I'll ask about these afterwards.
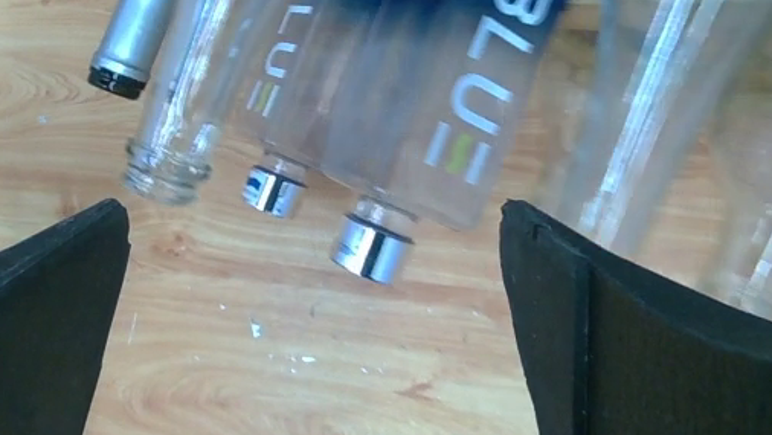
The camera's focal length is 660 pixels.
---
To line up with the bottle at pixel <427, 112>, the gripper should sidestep right.
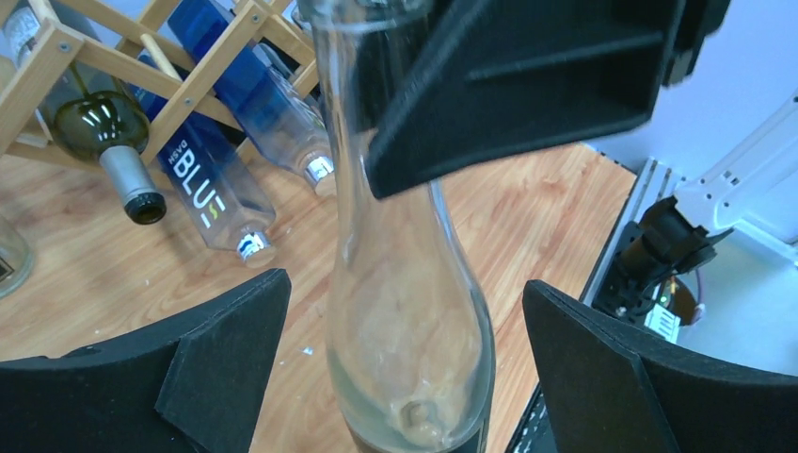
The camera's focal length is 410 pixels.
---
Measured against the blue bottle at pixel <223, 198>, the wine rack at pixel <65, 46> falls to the left in the image.
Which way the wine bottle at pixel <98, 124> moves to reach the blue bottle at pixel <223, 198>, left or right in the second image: right.
